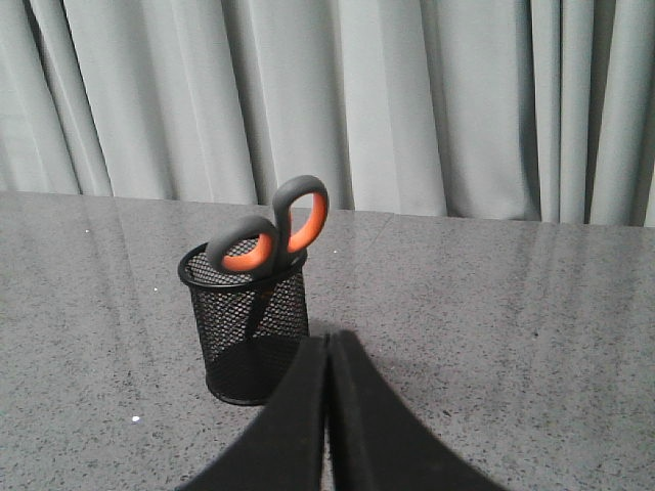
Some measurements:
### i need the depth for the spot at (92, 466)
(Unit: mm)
312 mm

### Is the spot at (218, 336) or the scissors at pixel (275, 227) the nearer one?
the scissors at pixel (275, 227)

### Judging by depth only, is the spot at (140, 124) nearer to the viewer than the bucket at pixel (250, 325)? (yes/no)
no

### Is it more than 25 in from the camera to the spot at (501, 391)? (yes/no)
no

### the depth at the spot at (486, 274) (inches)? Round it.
20 in

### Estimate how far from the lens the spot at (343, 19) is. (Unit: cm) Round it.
61 cm

